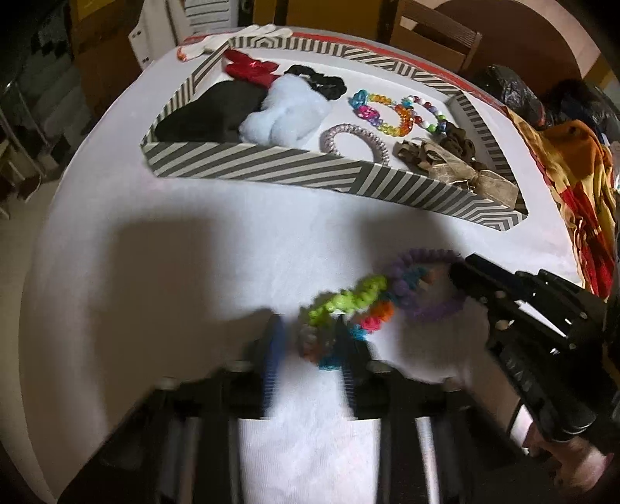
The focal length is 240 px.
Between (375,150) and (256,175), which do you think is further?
(375,150)

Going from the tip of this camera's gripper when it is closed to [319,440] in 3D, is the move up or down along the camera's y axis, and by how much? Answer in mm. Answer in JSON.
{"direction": "down", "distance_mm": 69}

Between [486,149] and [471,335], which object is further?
[486,149]

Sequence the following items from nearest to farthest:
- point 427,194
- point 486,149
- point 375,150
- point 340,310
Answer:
point 340,310
point 427,194
point 375,150
point 486,149

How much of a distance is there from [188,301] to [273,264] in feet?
0.183

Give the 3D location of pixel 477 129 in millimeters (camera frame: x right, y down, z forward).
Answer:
(214, -169, 216)

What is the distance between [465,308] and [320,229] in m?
0.124

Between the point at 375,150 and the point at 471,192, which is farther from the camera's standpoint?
the point at 375,150

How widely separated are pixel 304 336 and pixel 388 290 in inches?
2.33

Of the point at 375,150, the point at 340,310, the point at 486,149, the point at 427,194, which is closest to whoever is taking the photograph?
the point at 340,310

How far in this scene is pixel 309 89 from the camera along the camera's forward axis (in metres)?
0.152

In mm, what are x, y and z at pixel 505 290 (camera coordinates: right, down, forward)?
(120, 19, 109)

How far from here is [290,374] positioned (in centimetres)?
12.0

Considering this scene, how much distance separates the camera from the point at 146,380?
0.102 metres

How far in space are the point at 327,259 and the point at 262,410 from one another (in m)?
0.098

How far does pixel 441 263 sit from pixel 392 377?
117mm

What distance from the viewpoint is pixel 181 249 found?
0.133 meters

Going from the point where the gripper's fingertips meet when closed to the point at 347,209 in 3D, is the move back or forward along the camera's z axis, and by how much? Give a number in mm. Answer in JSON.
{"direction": "forward", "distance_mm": 31}

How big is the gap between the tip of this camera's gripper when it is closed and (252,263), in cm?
4.8

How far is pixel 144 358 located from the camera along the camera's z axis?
0.351ft

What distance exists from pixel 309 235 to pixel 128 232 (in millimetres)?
128

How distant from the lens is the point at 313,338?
0.124 metres

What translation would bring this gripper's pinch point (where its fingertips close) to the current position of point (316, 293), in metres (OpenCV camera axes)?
(0.004, -0.016, 0.007)

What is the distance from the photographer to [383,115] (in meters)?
0.209

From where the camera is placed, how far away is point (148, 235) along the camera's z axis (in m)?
0.132

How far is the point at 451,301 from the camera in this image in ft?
0.483

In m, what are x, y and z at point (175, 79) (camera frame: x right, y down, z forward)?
(-0.170, -0.227, 0.197)
